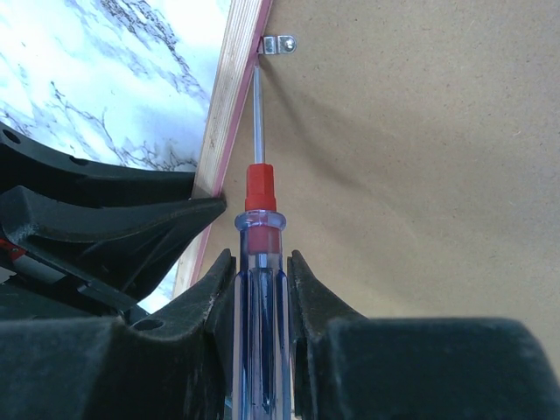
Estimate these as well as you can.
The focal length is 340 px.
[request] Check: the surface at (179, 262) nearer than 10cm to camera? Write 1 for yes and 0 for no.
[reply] 0
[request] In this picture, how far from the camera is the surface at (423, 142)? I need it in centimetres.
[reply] Maybe 15.6cm.
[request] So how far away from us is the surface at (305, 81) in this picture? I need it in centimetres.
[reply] Close to 16.6cm.
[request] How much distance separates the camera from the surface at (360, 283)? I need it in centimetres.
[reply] Roughly 21.3cm from the viewpoint.
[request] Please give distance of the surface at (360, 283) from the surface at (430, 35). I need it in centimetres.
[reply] Roughly 13.9cm in a straight line.
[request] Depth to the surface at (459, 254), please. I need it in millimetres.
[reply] About 174mm from the camera.
